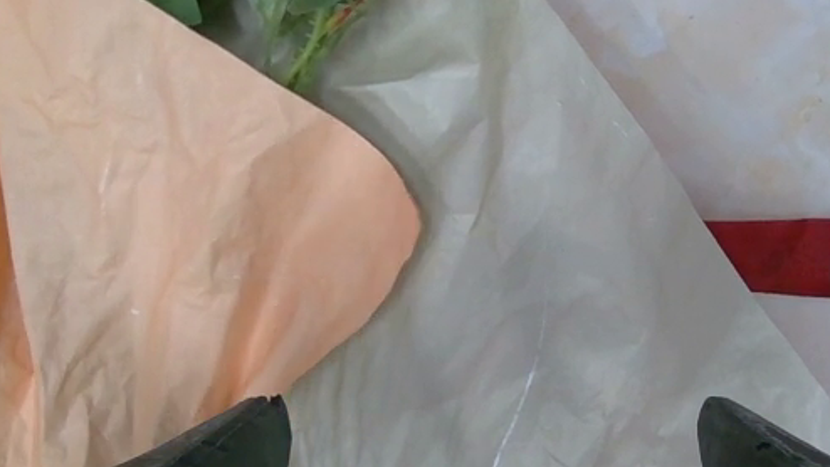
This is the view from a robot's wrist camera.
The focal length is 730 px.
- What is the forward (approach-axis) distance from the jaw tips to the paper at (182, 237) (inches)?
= 4.7
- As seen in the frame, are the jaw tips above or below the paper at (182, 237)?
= below
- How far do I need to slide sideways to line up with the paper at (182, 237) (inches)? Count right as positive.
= -4.7
